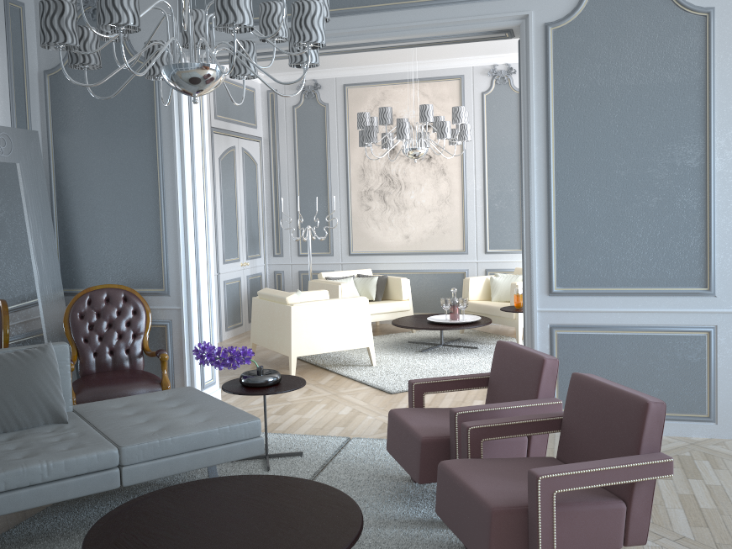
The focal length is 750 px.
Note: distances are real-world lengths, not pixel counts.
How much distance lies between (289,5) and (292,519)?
117 inches

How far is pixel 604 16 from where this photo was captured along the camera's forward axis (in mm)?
3821

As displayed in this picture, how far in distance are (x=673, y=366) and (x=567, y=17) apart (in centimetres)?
190

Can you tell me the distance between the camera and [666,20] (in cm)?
375

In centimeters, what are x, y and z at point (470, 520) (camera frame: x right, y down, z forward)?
(32, 75, 230)

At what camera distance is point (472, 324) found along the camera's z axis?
6289 millimetres

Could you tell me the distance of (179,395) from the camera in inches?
142

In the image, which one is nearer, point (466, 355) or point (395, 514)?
point (395, 514)

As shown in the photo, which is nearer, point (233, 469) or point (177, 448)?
point (177, 448)

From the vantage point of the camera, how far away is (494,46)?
7046 mm

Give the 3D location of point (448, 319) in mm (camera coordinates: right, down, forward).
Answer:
(724, 398, 6565)

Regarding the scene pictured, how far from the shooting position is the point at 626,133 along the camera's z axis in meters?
3.85

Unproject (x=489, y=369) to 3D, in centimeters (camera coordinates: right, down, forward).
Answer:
(93, 71, 561)

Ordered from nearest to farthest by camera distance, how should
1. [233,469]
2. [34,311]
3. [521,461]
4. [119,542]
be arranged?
1. [119,542]
2. [521,461]
3. [233,469]
4. [34,311]

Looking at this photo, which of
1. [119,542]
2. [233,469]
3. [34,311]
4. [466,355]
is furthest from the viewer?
[466,355]

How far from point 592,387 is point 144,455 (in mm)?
1682

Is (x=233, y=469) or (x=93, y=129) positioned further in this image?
(x=93, y=129)

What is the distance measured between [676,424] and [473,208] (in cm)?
409

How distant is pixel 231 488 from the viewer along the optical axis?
8.91ft

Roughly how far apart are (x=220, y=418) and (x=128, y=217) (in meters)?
1.96

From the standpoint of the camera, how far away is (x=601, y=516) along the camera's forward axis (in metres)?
2.26

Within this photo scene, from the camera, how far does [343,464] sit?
3.62 meters

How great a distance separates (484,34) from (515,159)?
3581mm
